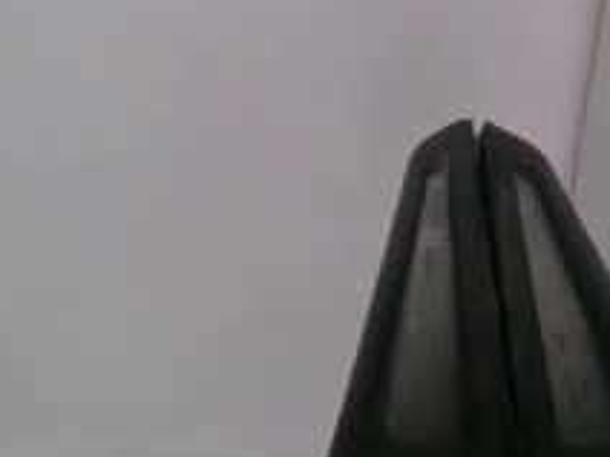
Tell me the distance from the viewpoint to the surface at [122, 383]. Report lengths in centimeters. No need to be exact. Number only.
77
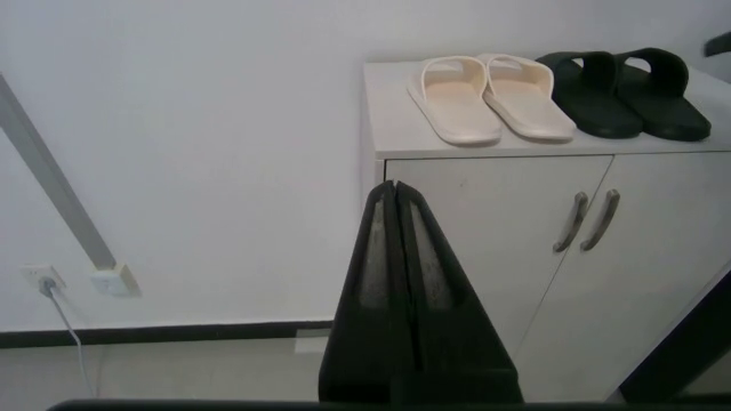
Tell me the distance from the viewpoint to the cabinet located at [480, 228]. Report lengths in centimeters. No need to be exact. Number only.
39
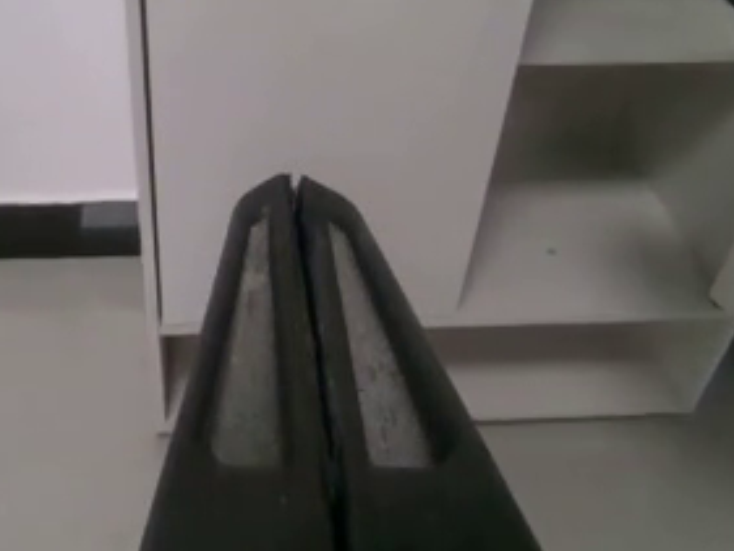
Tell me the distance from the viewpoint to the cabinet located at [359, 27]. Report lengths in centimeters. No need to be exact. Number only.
47
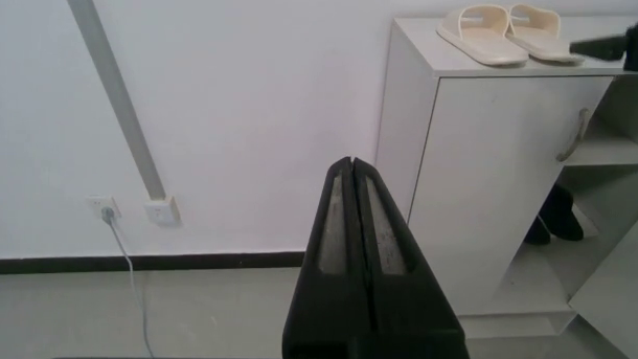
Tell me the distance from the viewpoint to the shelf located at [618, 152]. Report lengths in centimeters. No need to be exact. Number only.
60
